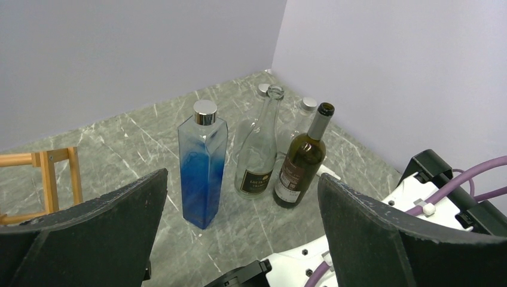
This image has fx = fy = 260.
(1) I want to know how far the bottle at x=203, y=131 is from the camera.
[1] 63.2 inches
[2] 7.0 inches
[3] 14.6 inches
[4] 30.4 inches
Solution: [3]
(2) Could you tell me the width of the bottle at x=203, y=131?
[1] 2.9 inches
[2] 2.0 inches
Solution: [1]
